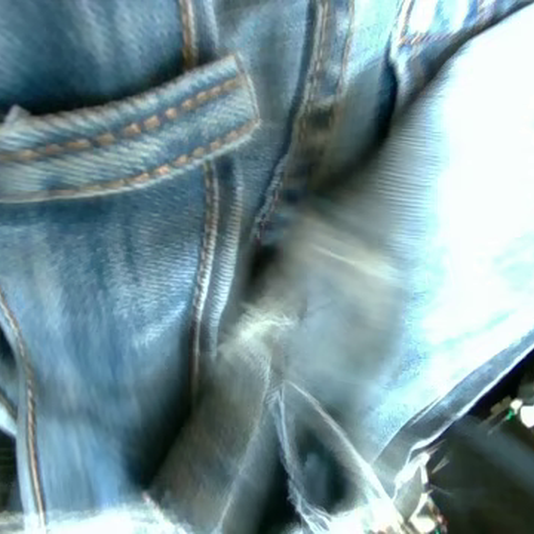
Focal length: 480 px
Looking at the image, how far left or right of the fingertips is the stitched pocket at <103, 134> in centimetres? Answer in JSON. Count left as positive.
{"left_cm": 2.6}
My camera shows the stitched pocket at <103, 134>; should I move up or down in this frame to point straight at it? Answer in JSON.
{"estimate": "up"}
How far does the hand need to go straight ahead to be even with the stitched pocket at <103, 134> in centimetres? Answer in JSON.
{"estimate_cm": 2.6}
